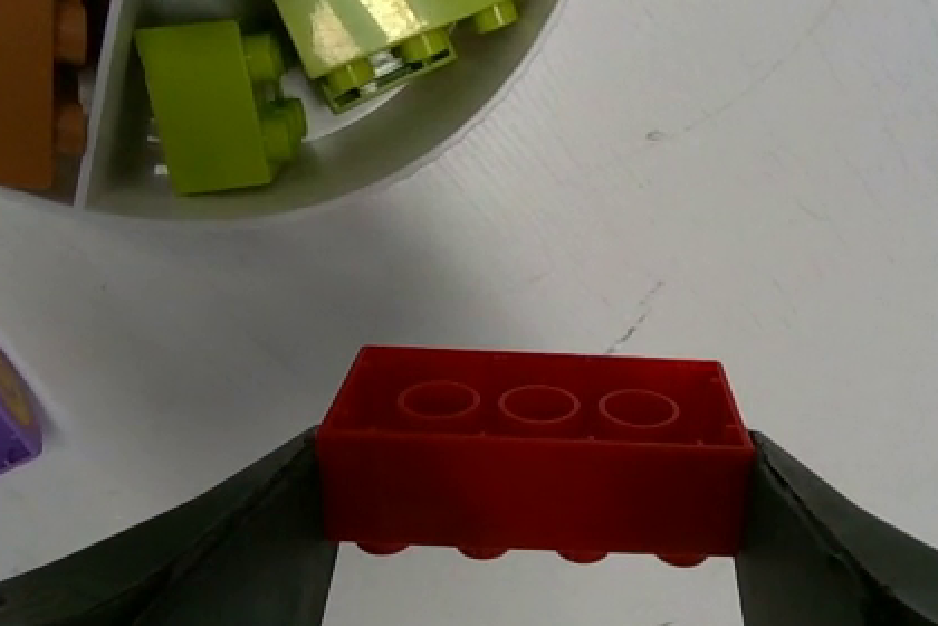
Question: A puck slides from the green lego near (x=228, y=128) horizontally toward the left border of the image. Will it go over the image's central vertical line?
A: no
B: yes
Answer: A

Question: Sweeping the gripper from the image's right edge toward its left edge, which object does it meet first, the green lego near (x=228, y=128) or the red lego near (x=481, y=452)?
A: the red lego
B: the green lego
Answer: A

